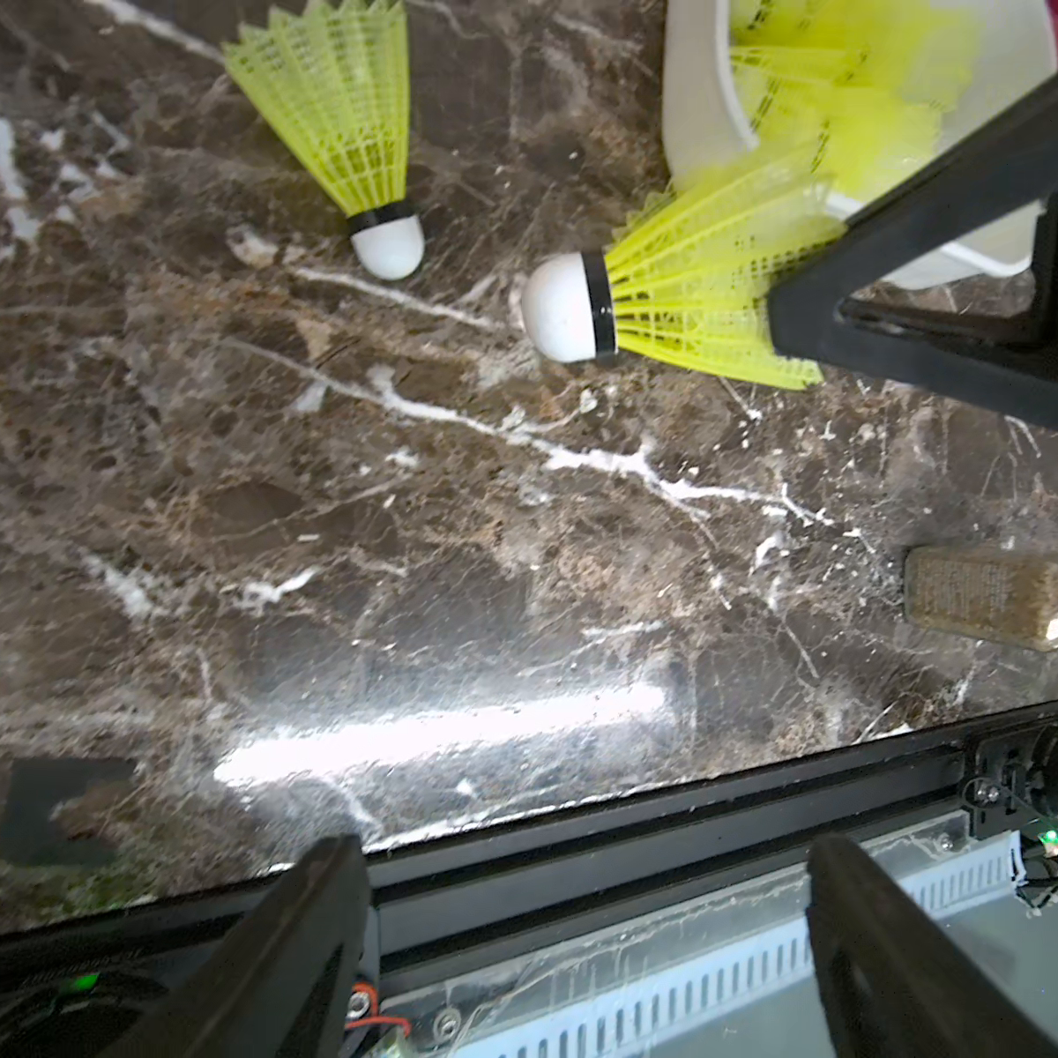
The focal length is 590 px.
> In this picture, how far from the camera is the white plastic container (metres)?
0.259
